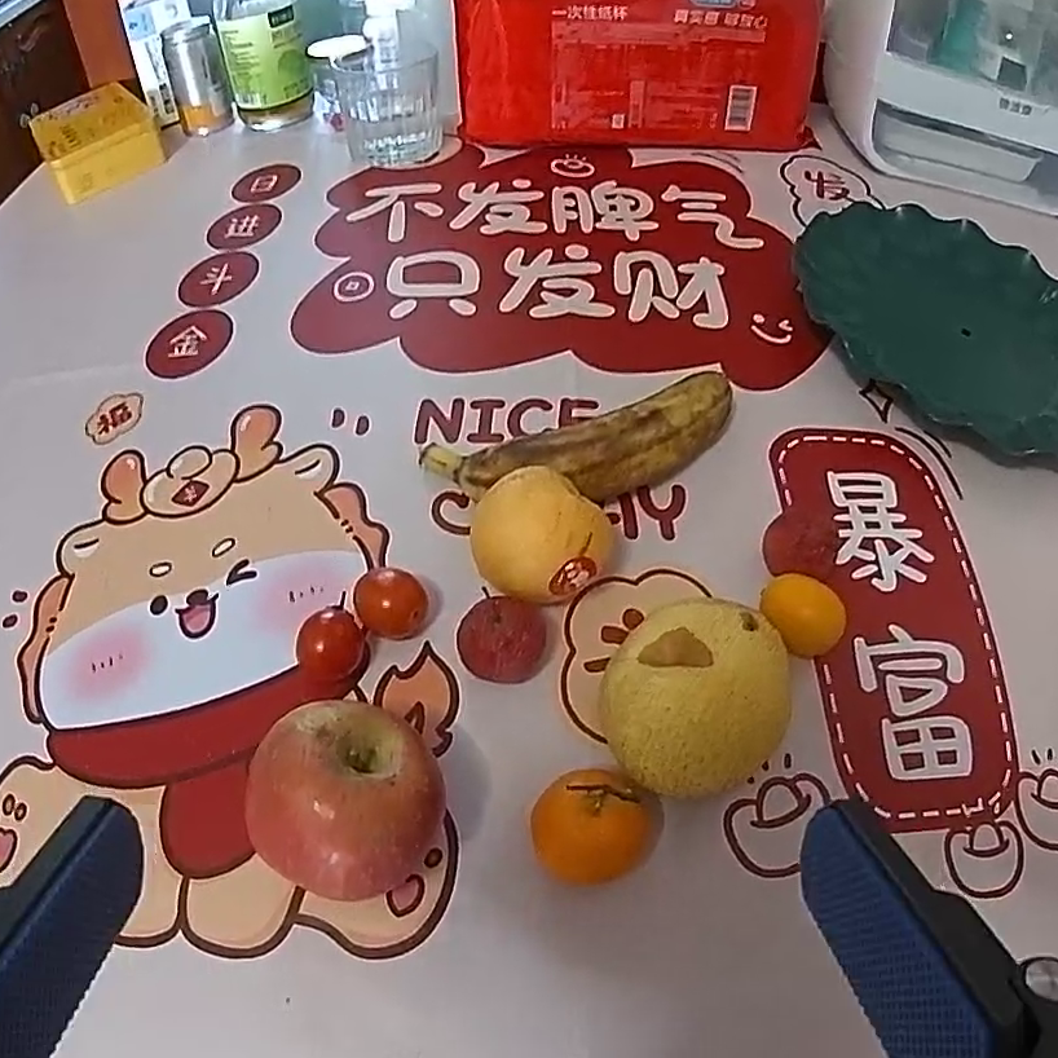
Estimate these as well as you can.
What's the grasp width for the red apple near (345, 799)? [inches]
2.5
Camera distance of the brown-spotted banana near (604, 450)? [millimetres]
335
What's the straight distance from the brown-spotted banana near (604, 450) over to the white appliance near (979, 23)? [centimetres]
51.3
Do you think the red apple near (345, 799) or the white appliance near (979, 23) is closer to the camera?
red apple
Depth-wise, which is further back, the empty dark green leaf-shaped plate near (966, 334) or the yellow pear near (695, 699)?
empty dark green leaf-shaped plate
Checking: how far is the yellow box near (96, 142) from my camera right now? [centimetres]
55.8
